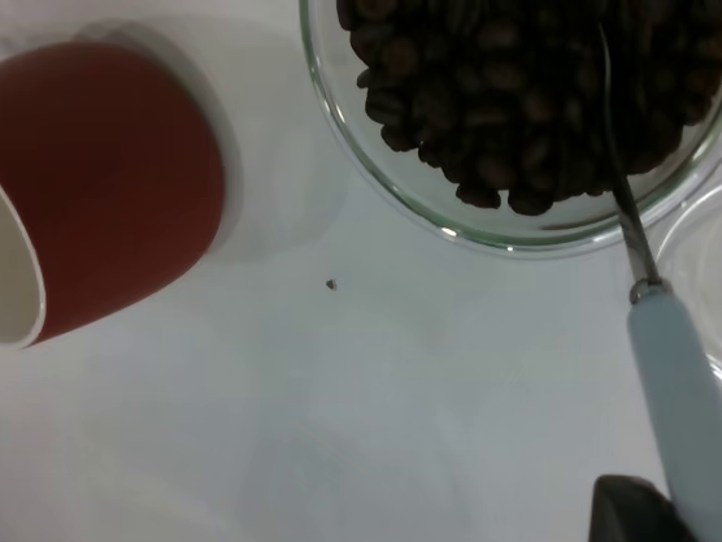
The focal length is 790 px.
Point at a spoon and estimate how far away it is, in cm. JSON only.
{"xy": [714, 490], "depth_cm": 10.5}
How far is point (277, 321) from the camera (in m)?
0.325
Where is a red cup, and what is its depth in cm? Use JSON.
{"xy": [88, 165], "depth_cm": 24.3}
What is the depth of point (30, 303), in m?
0.273
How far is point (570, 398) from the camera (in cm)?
27.0
